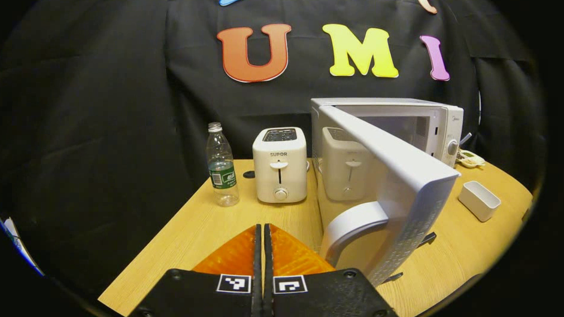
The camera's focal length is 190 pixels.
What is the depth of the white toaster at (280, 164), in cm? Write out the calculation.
True size ≈ 11.2 cm
Endpoints: (254, 165), (306, 164)
Apparent size = √((306 − 254)² + (165 − 164)²) = 52 px
Distance from the camera = focal length × true size ÷ apparent size = 190 × 11.2 ÷ 52 = 40.9 cm
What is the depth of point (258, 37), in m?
0.679
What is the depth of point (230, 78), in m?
0.715
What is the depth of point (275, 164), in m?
0.391
